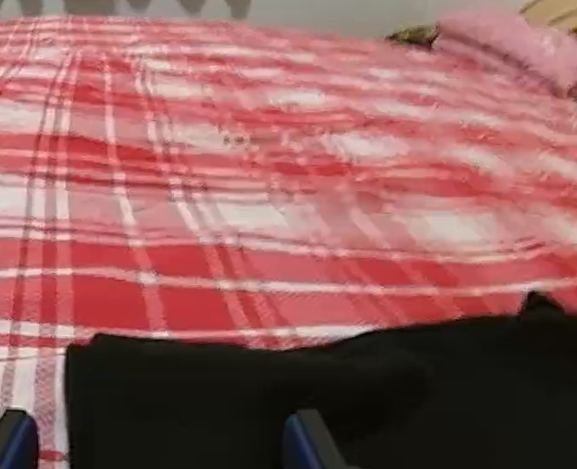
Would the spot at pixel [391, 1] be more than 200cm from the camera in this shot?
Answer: yes
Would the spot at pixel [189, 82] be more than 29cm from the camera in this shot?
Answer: yes
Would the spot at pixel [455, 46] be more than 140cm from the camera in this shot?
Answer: yes
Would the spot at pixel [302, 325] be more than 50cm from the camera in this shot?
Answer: no
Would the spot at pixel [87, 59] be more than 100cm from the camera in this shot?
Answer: no
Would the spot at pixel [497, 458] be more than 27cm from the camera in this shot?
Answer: no
